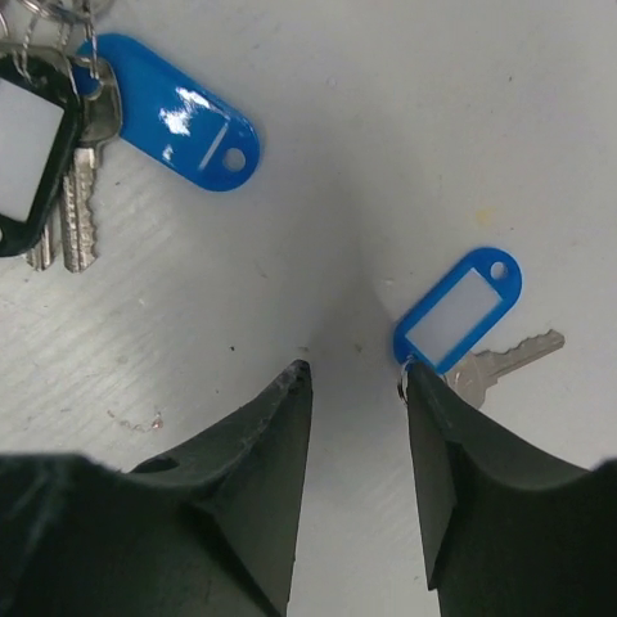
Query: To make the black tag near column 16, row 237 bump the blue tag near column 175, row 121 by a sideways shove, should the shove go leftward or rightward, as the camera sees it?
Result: rightward
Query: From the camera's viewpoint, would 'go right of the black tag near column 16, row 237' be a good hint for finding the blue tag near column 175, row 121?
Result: yes
